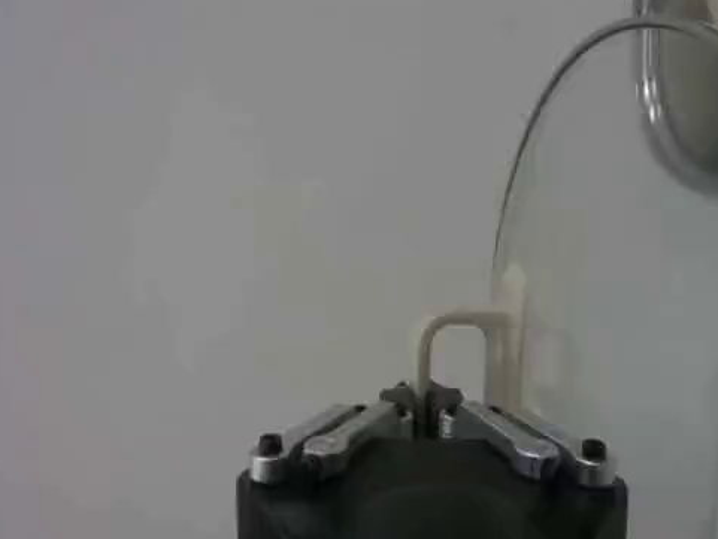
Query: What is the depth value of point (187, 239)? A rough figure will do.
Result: That's 558 mm.
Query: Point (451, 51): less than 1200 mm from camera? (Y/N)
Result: Y.
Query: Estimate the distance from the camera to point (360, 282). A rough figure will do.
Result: Looks like 545 mm.
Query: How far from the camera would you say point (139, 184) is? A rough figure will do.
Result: It's about 554 mm away.
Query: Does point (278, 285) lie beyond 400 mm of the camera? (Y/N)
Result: Y.
